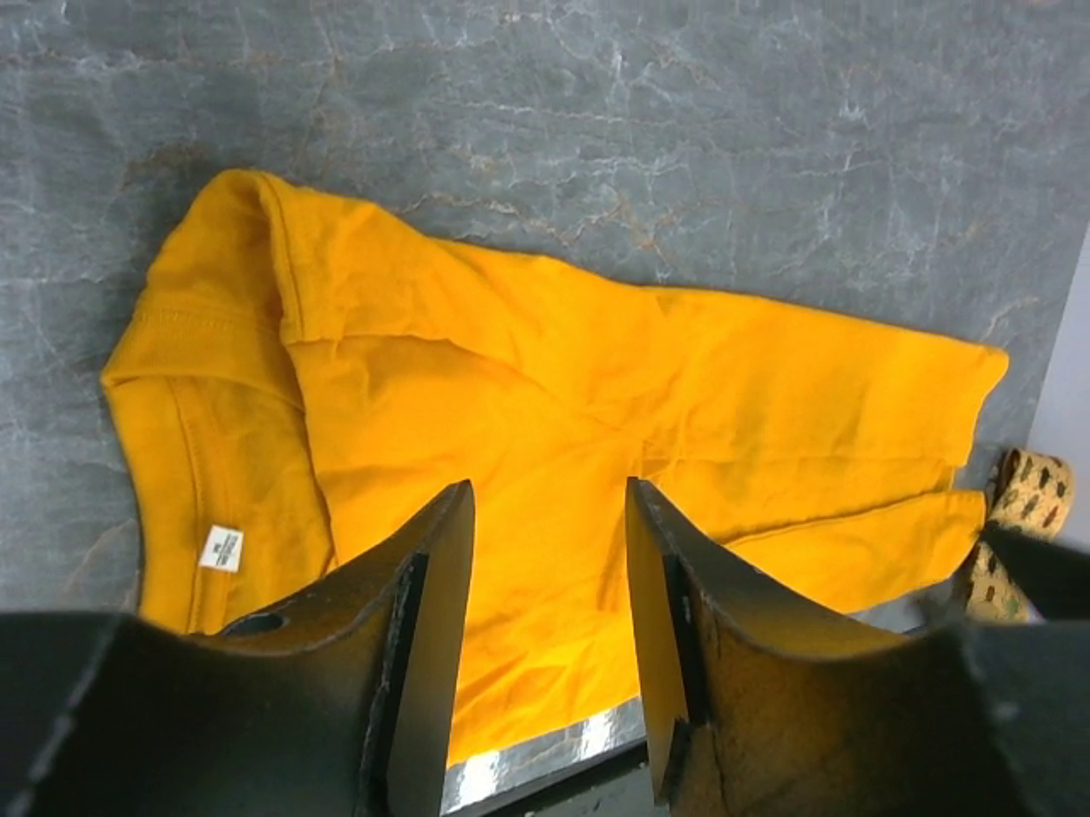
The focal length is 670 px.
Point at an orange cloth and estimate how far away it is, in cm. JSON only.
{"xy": [324, 365], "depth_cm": 22.0}
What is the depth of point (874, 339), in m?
0.464
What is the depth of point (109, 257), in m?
0.200
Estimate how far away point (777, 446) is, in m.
0.426
